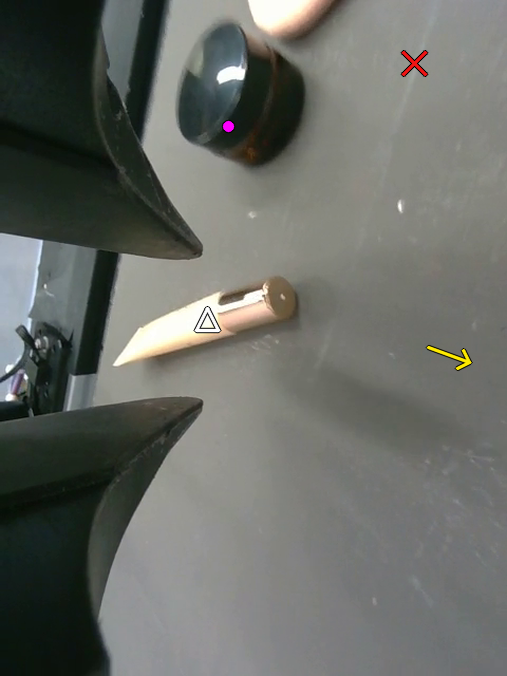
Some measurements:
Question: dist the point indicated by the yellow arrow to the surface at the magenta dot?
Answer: 4.7 inches

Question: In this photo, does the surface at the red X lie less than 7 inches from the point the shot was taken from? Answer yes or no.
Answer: yes

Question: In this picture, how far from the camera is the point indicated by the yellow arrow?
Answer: 4.6 inches

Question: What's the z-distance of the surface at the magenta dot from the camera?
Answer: 6.1 inches

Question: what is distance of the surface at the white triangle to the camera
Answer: 6.9 inches

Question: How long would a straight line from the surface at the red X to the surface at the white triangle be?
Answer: 4.6 inches

